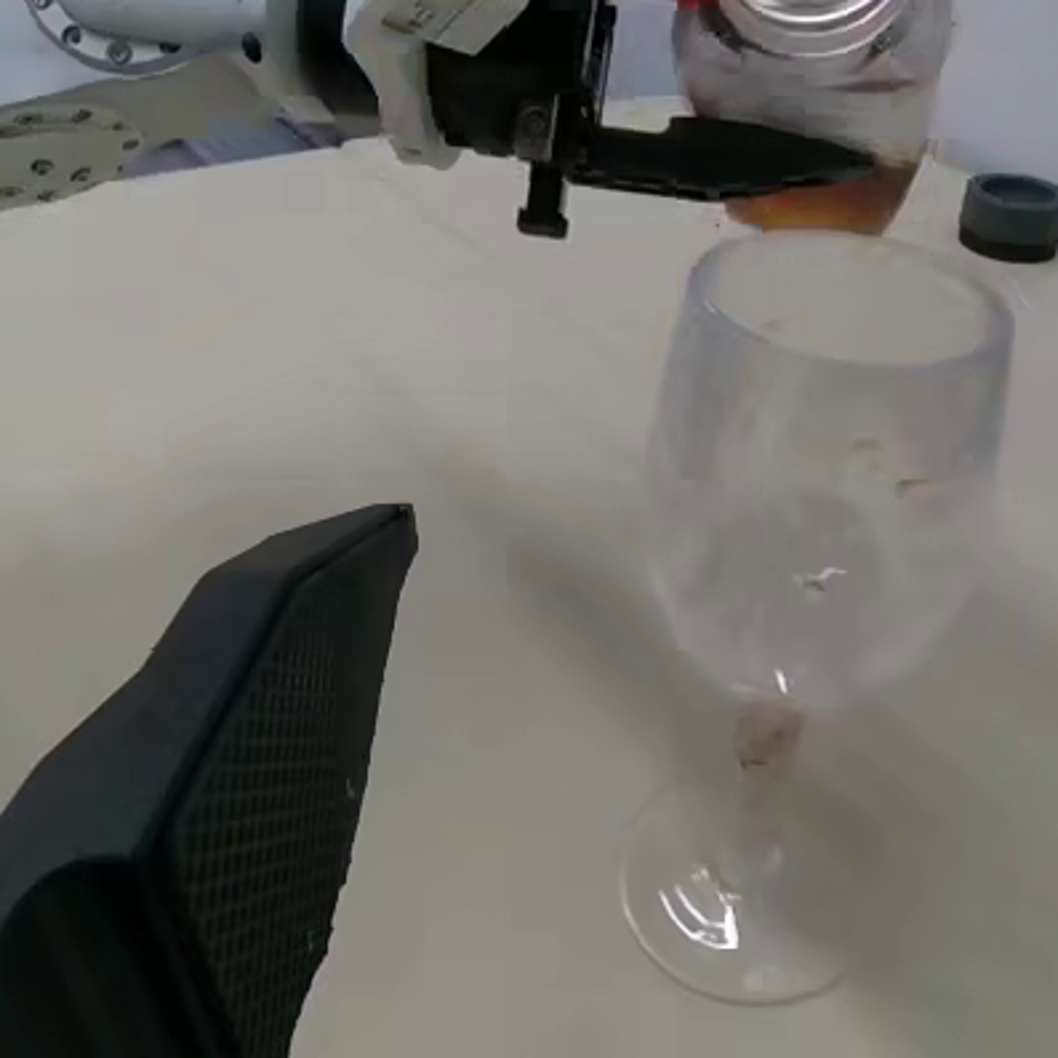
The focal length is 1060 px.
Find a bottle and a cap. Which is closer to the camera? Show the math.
Bottle: pixel (811, 30), depth ≈ 22.4 cm
Cap: pixel (1011, 211), depth ≈ 65.8 cm
Compare the depths: 22.4 < 65.8
Closer: bottle
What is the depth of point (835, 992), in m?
0.256
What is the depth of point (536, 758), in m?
0.307
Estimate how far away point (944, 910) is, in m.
0.277
